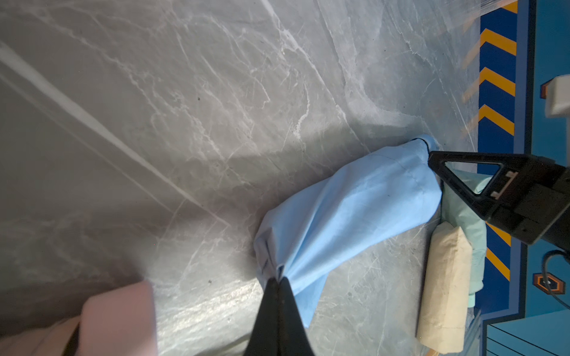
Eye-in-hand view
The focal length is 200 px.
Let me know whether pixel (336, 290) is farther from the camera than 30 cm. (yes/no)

no

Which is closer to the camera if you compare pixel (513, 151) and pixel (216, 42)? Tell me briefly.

Looks like pixel (216, 42).

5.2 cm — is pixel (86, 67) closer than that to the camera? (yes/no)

no

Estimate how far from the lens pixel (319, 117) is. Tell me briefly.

Looks like 18 cm.

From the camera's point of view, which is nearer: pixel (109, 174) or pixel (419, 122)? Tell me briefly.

Pretty sure it's pixel (109, 174).

